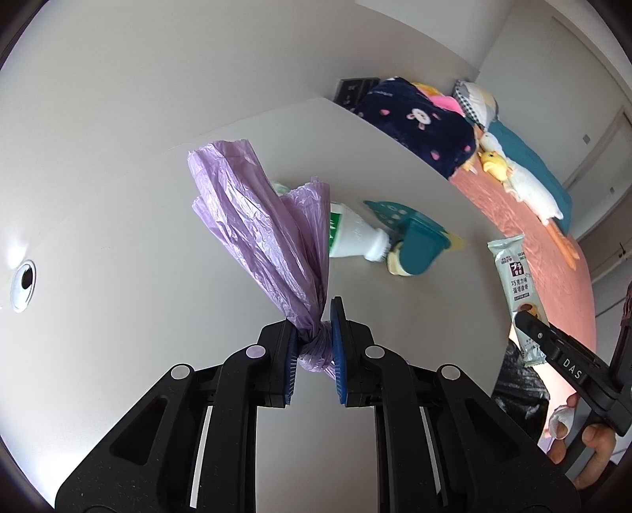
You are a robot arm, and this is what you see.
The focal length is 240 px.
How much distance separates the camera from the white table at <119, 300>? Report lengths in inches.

The white table at <119, 300> sits about 6.3 inches away.

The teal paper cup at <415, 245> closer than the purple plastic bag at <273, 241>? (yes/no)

No

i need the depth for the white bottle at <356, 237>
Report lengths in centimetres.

It's about 20.8 centimetres away.

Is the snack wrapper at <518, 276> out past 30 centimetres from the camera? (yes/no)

No

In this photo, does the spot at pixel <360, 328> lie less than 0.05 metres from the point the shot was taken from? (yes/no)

No

